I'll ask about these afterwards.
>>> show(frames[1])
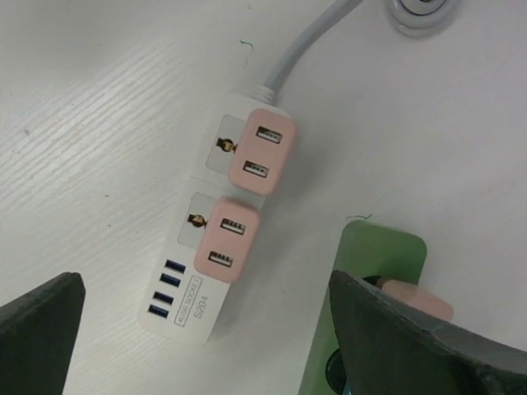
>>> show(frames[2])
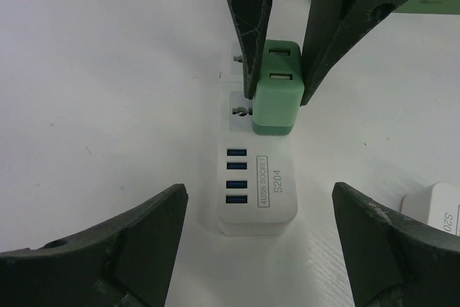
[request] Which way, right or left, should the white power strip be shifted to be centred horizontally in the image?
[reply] left
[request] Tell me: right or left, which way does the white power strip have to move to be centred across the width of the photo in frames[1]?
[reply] right
